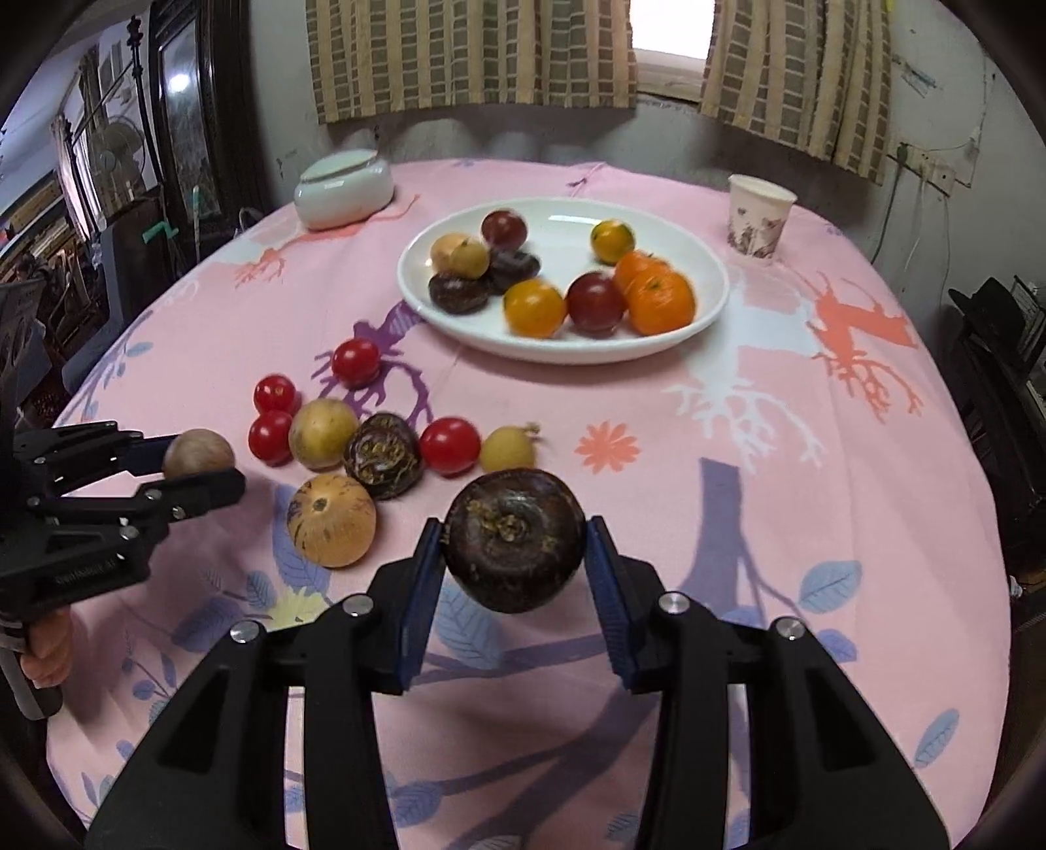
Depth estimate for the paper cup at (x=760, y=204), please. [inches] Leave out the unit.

11.3

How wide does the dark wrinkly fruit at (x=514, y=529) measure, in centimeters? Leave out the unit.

4.0

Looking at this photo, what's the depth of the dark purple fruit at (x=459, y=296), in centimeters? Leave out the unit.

26.2

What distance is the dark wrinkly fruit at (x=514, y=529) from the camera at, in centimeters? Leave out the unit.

10.6

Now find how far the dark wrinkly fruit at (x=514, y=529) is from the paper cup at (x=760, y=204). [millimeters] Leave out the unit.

377

